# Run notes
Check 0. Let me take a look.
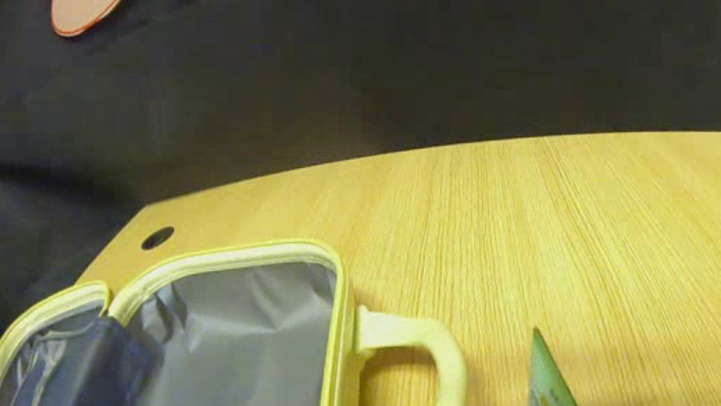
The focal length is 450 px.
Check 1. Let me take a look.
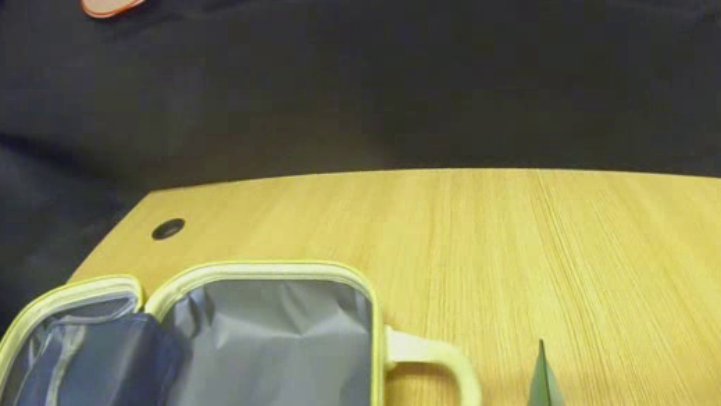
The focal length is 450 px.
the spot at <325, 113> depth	24.9 inches
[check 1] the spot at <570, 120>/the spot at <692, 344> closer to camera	the spot at <692, 344>
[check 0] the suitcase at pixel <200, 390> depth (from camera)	12.2 inches
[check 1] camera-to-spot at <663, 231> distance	17.9 inches
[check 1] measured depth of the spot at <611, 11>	17.6 inches
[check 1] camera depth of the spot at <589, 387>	11.2 inches
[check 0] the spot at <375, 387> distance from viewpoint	10.6 inches
